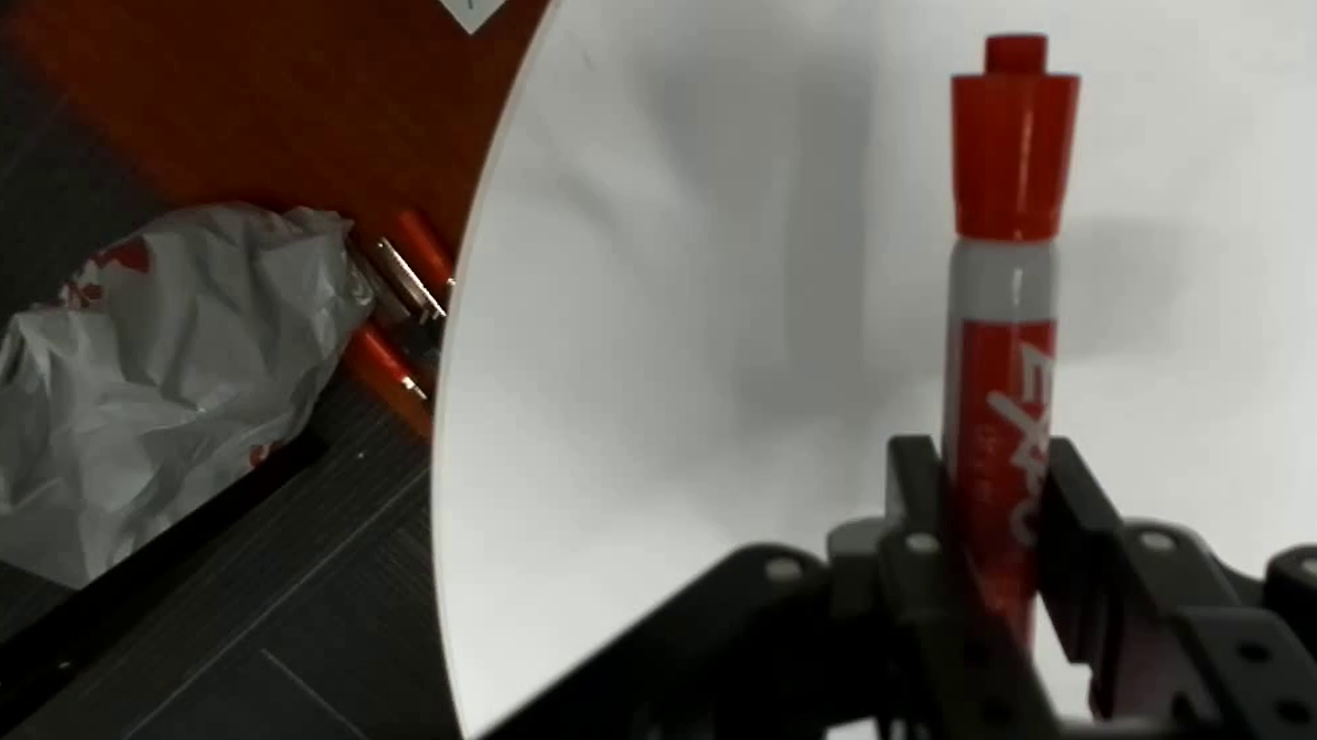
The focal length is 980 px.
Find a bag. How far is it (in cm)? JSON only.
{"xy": [165, 379], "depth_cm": 77.2}
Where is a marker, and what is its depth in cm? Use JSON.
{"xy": [1003, 300], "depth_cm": 14.1}
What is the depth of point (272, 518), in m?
1.078
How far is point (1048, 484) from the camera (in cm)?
15.3
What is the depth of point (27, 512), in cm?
82.8
